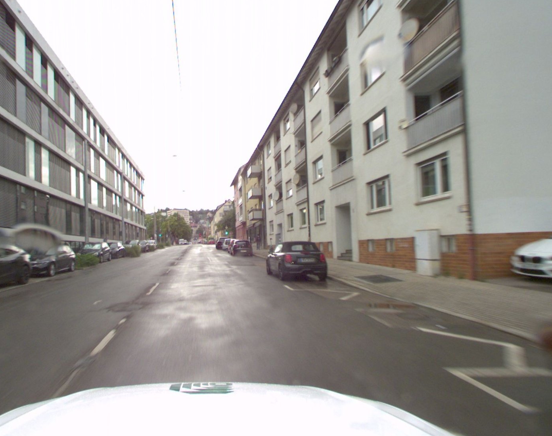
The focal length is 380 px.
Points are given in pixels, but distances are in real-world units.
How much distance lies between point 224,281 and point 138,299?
4457 mm

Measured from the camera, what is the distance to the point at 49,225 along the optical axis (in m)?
27.4

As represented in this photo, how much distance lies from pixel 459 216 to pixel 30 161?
25829 millimetres

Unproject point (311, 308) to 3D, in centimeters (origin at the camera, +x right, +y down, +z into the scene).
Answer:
(68, 189, 838)

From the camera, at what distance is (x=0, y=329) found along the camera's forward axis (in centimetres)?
576

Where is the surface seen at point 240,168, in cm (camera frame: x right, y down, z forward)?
(-613, -779, 6246)

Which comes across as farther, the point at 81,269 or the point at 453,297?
the point at 81,269

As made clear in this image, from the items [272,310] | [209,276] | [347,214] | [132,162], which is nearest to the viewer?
[272,310]

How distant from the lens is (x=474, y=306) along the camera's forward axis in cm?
857

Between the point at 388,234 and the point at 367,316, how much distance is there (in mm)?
9822

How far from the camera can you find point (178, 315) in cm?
725

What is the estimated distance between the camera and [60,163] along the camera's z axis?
30365 mm

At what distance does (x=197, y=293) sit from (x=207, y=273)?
599cm

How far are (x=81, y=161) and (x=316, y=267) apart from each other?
1252 inches

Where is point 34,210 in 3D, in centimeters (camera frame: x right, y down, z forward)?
(-1735, -62, 2489)

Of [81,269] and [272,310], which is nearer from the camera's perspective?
[272,310]

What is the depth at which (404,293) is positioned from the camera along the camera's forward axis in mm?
10526

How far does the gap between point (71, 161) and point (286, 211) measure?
2004 cm

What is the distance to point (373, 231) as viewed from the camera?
18.3 m

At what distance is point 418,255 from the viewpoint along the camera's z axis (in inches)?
557

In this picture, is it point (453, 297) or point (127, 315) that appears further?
point (453, 297)

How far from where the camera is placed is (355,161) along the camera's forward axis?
20.1m

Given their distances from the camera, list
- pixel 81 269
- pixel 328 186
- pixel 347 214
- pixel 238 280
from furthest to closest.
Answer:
1. pixel 328 186
2. pixel 347 214
3. pixel 81 269
4. pixel 238 280
